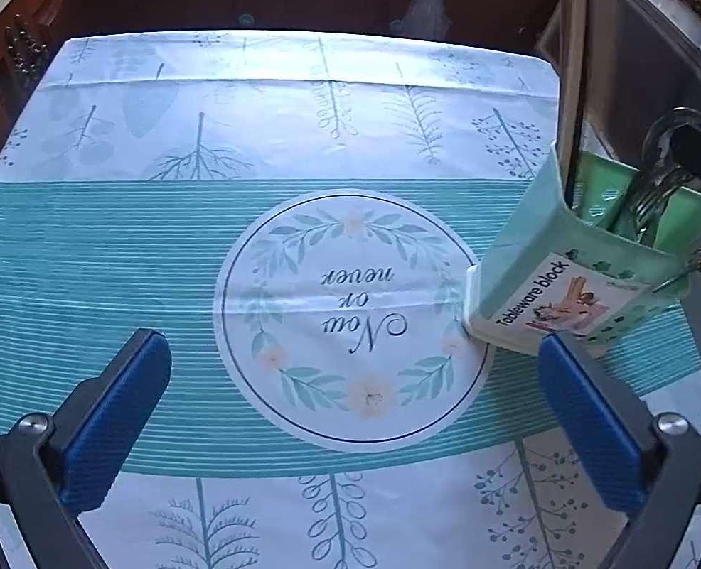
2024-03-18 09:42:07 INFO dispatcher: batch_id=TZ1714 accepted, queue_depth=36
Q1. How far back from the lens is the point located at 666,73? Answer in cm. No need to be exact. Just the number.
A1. 59

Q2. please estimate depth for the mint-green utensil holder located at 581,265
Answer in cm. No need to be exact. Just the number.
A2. 21

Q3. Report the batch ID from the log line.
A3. The batch ID is TZ1714.

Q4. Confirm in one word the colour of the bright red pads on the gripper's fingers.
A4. Blue

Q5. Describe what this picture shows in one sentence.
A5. A two-fingered gripper reaches over a table with a white and green plant-patterned cloth, where a light green container filled with utensils stands on the right.

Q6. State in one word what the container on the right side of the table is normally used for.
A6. Storage

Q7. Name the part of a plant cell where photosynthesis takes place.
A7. The chloroplast

